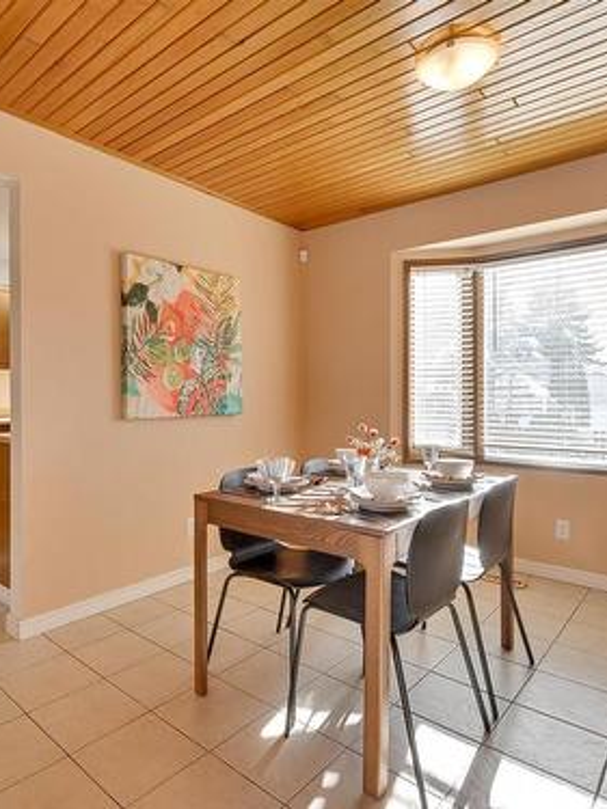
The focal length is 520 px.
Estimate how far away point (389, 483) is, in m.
1.858
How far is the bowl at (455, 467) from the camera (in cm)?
233.4
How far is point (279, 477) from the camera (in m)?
2.156
